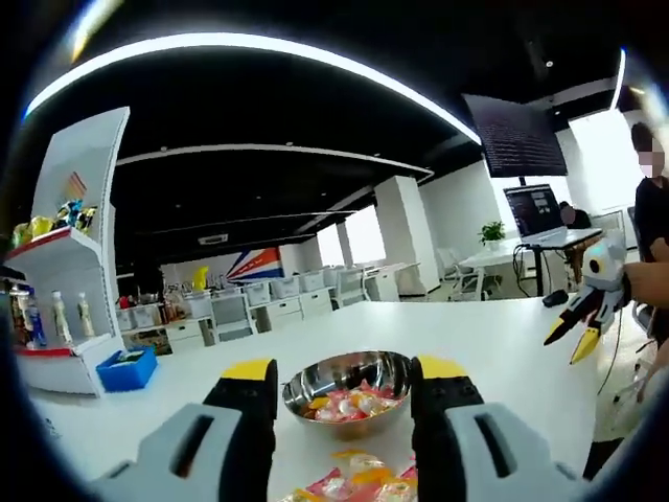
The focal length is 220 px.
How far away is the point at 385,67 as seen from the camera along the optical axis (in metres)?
1.640

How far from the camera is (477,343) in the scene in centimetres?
42.4

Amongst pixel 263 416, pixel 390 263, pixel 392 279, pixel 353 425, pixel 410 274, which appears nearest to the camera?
pixel 263 416

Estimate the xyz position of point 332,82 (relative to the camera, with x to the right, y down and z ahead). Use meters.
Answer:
(-0.106, -1.871, 1.853)

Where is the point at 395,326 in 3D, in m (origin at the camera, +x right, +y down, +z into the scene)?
(0.186, 0.254, 0.731)

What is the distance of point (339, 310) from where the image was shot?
122.1cm

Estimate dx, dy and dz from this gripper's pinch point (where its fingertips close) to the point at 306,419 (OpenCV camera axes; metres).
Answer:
(-0.039, 0.141, 0.076)

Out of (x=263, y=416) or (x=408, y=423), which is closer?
(x=263, y=416)

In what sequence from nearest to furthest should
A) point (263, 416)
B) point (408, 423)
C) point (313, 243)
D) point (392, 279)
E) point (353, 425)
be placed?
point (263, 416), point (353, 425), point (408, 423), point (392, 279), point (313, 243)

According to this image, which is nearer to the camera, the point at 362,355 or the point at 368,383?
the point at 368,383

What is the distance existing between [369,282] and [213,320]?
2.102 metres

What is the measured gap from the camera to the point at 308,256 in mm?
6163

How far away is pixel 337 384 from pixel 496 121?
0.997m

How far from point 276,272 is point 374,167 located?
382.0 centimetres

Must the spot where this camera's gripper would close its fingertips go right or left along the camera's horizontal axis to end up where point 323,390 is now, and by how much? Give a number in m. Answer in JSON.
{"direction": "left", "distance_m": 0.029}

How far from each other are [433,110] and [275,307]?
3.000m

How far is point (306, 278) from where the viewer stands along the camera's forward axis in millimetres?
2659

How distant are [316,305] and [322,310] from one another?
0.315 feet

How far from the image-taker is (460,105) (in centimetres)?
228.0

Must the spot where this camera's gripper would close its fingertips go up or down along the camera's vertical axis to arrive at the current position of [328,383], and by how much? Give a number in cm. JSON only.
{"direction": "down", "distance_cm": 16.4}

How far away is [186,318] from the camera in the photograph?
185.4cm

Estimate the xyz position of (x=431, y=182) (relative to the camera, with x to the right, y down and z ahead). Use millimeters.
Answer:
(2161, -1761, 4881)

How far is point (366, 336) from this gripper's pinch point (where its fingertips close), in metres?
0.628

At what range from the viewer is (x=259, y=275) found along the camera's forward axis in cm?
582.8

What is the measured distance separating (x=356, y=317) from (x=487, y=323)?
1.985 ft

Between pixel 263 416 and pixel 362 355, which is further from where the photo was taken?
pixel 362 355

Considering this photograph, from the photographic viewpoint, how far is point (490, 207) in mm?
3779
